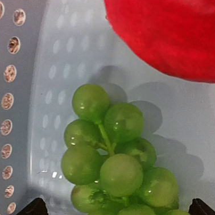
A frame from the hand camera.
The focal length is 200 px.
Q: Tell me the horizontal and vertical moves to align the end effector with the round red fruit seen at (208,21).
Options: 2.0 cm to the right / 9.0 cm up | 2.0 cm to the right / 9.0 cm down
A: 2.0 cm to the right / 9.0 cm up
